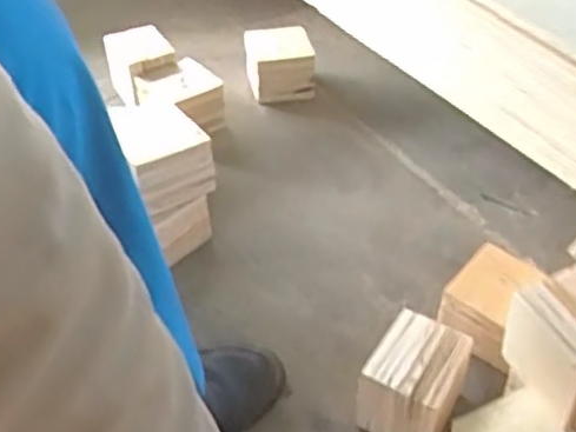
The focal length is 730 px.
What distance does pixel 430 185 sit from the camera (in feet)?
3.444

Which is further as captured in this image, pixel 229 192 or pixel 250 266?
pixel 229 192

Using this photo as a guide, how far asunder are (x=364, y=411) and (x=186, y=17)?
99.5cm

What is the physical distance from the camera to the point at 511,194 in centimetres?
106.2

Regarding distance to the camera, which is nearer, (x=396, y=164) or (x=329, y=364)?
(x=329, y=364)

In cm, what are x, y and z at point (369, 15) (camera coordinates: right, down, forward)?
(13.2, -32.4, 118.3)

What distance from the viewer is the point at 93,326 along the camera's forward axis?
296 millimetres

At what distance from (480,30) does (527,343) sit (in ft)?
1.423

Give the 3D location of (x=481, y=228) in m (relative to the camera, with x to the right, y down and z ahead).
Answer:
(0.261, 0.017, 0.974)

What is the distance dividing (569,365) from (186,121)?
0.496 meters

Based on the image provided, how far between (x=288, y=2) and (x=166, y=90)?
1.123ft

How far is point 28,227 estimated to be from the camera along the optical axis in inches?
10.43

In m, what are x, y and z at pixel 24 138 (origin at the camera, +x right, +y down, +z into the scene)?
(-0.093, -0.027, 0.266)

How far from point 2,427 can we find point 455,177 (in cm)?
92.4

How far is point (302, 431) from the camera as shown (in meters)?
0.748

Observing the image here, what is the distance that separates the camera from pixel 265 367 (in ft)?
2.445

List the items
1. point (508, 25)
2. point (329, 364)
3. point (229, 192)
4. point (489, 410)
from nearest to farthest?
point (489, 410) → point (329, 364) → point (508, 25) → point (229, 192)

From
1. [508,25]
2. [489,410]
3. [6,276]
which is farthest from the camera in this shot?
[508,25]

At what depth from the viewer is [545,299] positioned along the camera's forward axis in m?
0.645

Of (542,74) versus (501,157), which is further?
(501,157)

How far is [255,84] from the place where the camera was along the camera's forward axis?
1.172 metres

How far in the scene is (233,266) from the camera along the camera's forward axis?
2.951 ft

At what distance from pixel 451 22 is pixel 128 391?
0.774 m
